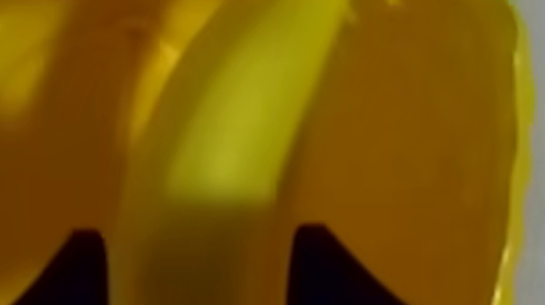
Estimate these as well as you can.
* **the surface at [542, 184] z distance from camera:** 28.5 centimeters
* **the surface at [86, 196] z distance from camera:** 22.8 centimeters
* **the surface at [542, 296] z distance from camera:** 28.3 centimeters
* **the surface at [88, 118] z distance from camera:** 22.4 centimeters
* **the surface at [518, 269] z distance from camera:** 28.1 centimeters
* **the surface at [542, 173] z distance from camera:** 28.5 centimeters
